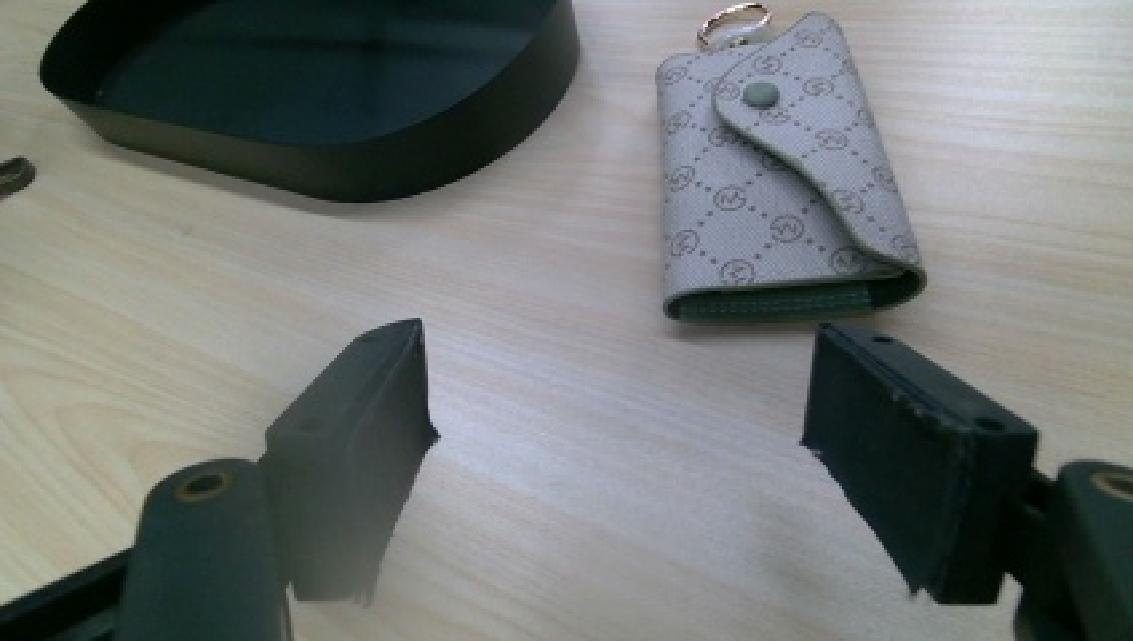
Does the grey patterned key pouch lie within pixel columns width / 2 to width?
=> yes
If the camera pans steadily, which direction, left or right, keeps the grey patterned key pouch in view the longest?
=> right
